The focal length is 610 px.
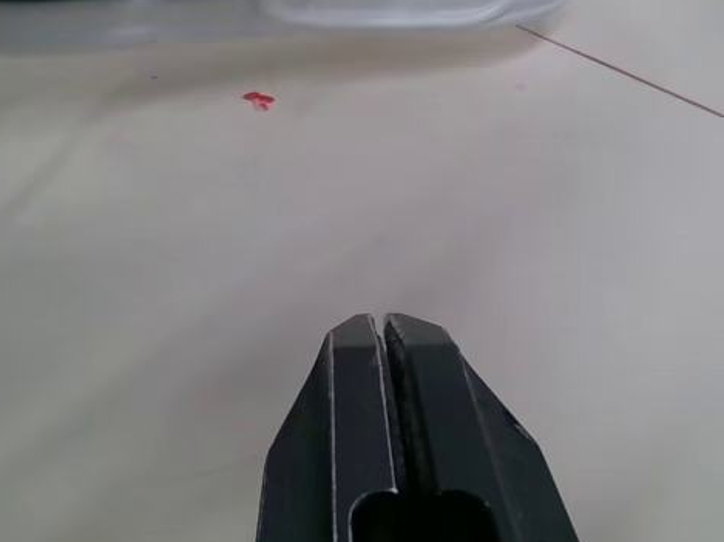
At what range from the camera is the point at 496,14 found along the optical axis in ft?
0.835

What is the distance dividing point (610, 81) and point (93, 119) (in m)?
0.227

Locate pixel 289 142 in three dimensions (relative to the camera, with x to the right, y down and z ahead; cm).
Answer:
(-2.8, -4.9, 23.6)

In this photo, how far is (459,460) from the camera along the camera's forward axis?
6.3 cm

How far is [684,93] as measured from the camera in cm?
28.5

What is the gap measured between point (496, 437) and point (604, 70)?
269 mm

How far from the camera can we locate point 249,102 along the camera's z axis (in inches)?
9.71

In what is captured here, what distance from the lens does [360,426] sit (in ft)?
0.217

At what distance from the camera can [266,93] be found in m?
0.251

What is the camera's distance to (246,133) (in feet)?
0.775

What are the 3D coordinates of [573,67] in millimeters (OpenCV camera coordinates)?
(99, -95, 290)

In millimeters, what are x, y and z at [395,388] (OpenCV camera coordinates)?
(4, 14, 74)

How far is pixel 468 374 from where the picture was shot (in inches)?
2.89

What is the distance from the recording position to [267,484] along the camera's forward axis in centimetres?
6.4
